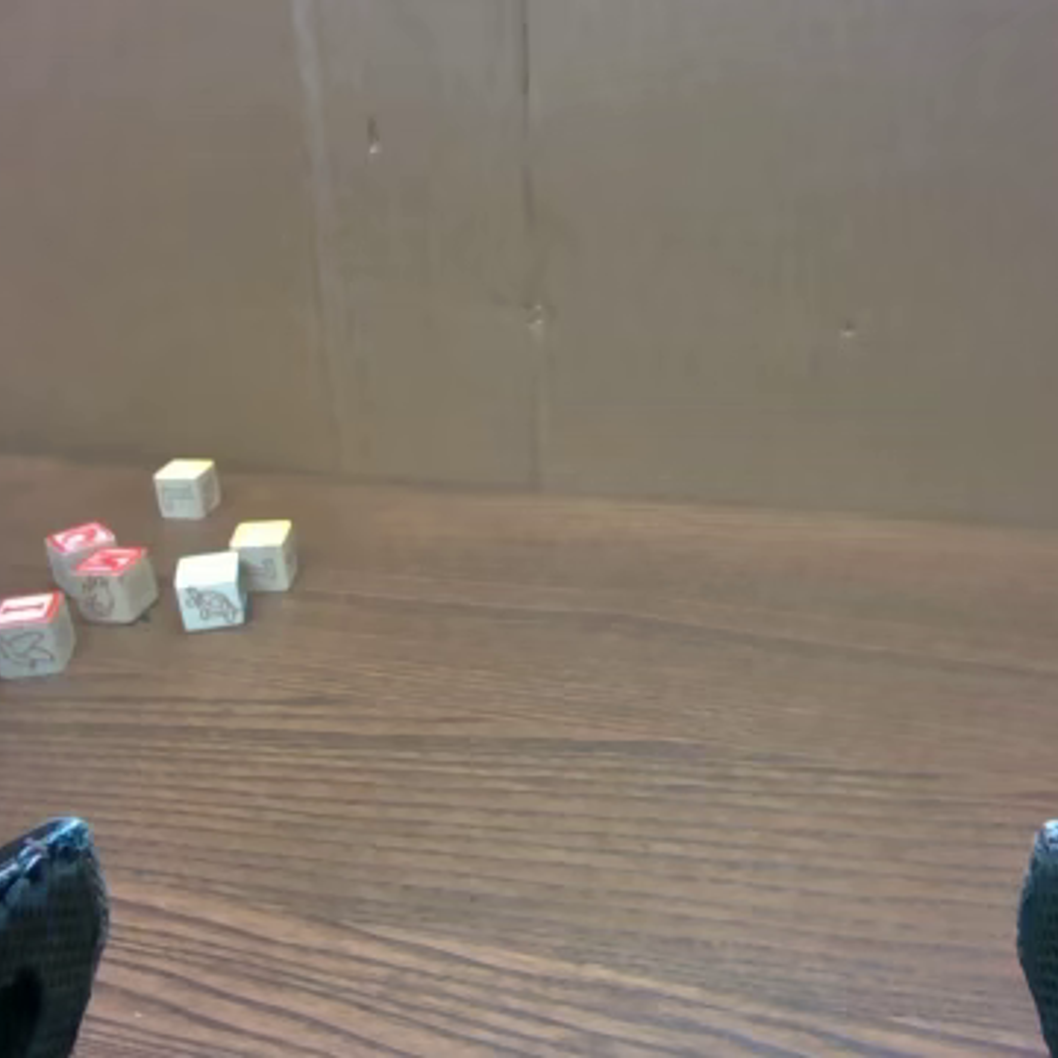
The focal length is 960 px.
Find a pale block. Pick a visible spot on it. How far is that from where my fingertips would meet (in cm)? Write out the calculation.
Where the fingertips would meet: pixel (553, 875), depth: about 9.5 cm
Pale block: pixel (30, 627), depth: about 45.4 cm
Ahead = object depth - fingertip depth = 45.4 - 9.5 = 35.9 cm
Right of the fingertips: about -25.1 cm
Down from the fingertips: about 1.4 cm
Distance = sqrt(ahead^2 + right^2 + down^2) = sqrt(35.9^2 + (-25.1)^2 + 1.4^2) = 43.8 cm
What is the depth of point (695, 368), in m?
0.595
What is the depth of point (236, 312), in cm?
66.0
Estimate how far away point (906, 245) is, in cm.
53.5
